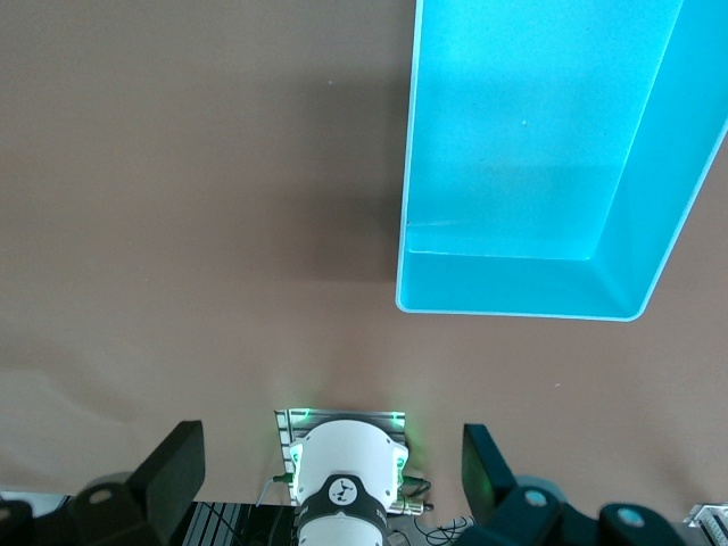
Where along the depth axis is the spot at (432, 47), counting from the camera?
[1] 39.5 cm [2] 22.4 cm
1
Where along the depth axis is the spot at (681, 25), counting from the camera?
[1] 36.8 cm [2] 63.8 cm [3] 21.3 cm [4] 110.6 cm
1
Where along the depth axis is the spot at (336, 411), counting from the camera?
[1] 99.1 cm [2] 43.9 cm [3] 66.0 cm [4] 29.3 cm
3
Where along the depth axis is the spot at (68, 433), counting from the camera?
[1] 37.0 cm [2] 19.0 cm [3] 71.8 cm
3
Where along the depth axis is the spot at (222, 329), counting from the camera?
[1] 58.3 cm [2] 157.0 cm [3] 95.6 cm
1
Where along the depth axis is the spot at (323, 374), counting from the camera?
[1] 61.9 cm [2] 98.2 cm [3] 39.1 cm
1
